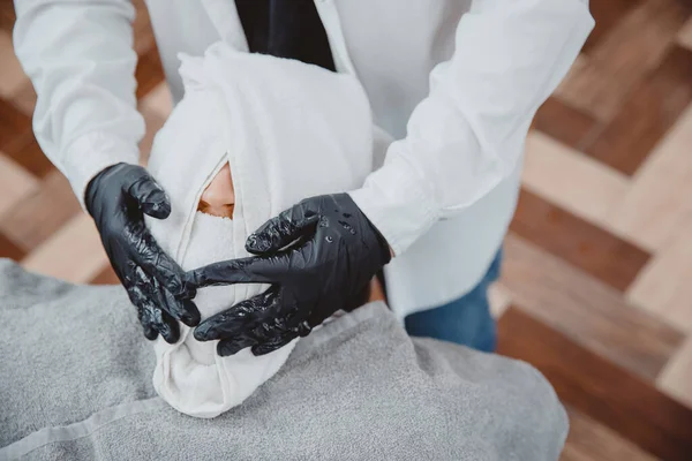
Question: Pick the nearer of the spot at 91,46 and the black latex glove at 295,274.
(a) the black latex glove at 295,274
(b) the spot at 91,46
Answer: a

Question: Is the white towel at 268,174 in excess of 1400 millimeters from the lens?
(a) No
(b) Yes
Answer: a

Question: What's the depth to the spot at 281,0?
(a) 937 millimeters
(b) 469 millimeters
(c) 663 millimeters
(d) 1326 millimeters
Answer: a

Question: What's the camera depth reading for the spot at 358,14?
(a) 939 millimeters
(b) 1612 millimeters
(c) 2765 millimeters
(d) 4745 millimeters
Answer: a

